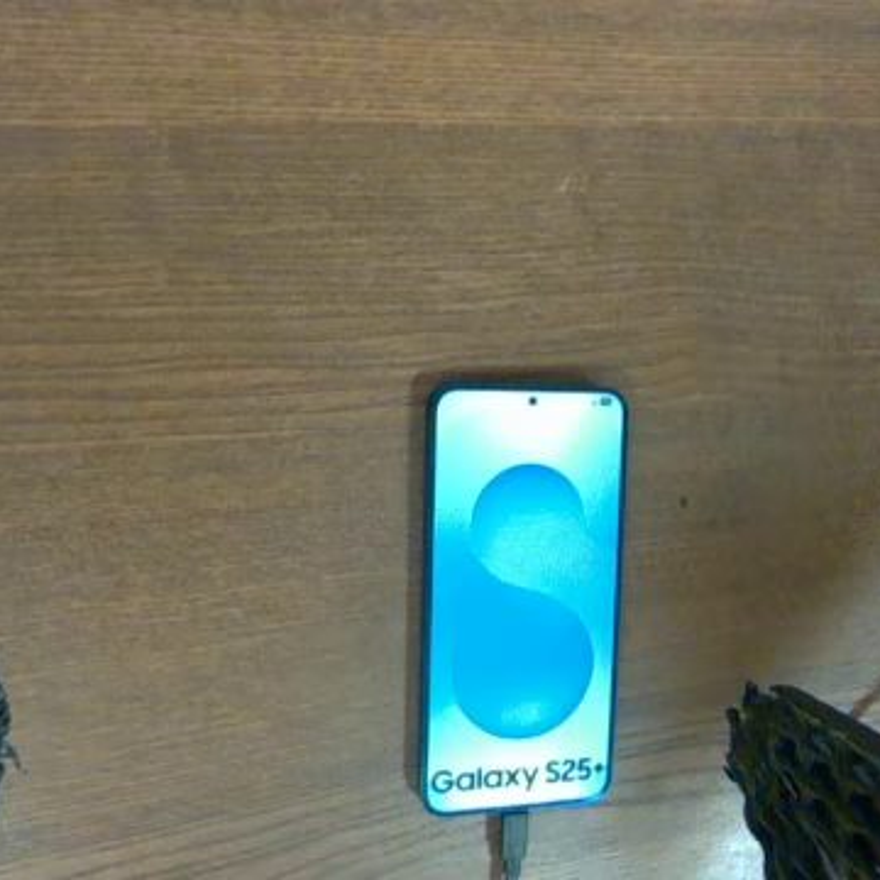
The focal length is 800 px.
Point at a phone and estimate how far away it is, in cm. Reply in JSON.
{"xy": [526, 443], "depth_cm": 28.8}
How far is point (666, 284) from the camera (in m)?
0.307
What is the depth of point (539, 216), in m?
0.294
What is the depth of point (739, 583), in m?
0.323
